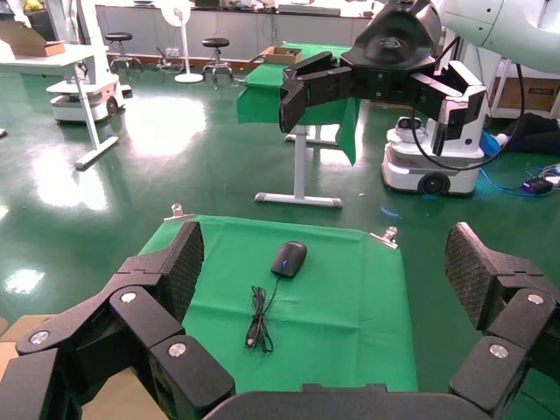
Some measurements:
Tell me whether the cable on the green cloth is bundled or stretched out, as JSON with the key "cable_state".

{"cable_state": "bundled"}

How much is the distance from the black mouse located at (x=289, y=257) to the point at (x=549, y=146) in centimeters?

292 centimeters

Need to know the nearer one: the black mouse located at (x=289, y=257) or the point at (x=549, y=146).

the black mouse located at (x=289, y=257)

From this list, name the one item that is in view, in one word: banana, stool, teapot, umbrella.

Stool

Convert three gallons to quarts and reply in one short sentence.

Three gallons is 12 quarts.

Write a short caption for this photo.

Robot gripper over a wired computer mouse

